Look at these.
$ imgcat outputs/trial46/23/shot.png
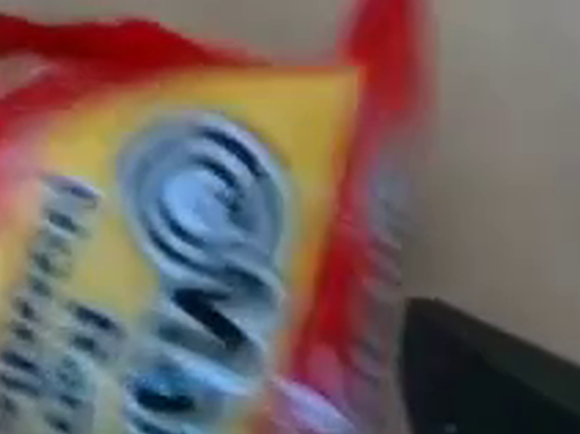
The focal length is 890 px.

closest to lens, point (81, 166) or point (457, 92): point (81, 166)
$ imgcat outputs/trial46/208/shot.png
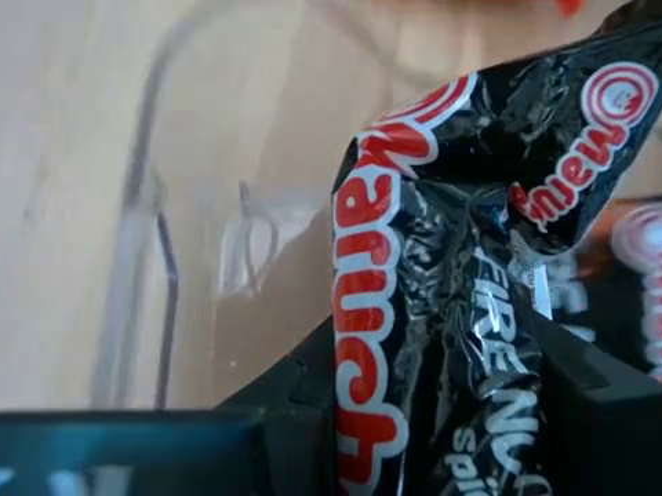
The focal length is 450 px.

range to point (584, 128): 8 cm
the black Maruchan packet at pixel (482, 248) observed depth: 7 cm
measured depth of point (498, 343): 7 cm
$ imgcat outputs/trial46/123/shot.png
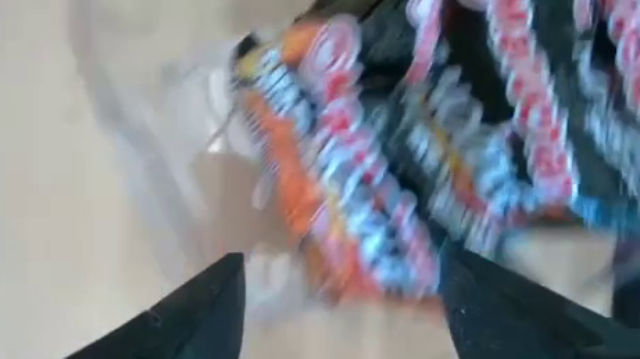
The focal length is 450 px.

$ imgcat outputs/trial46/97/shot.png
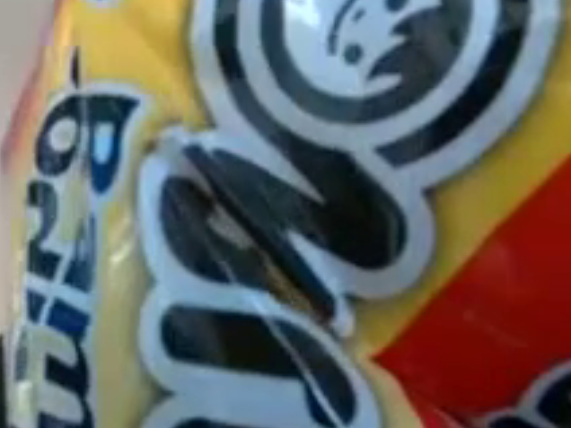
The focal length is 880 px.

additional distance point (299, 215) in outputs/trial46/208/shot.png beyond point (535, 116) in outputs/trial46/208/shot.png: 11 cm
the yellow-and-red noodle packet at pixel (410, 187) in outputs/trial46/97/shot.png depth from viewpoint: 6 cm
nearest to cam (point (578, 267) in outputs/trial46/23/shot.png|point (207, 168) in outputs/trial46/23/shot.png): point (207, 168) in outputs/trial46/23/shot.png
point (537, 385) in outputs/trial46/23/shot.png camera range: 9 cm
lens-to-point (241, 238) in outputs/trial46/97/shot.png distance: 6 cm
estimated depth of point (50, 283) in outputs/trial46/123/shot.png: 20 cm
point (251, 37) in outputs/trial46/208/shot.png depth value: 20 cm
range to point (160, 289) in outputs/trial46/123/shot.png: 21 cm
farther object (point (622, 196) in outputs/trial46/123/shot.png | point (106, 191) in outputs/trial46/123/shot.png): point (106, 191) in outputs/trial46/123/shot.png
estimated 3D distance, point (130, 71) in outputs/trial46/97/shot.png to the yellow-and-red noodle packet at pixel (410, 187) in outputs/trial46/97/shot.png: 2 cm
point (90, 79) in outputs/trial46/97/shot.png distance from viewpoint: 7 cm
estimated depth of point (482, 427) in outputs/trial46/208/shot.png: 6 cm
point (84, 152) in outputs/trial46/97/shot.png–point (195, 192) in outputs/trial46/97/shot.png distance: 1 cm
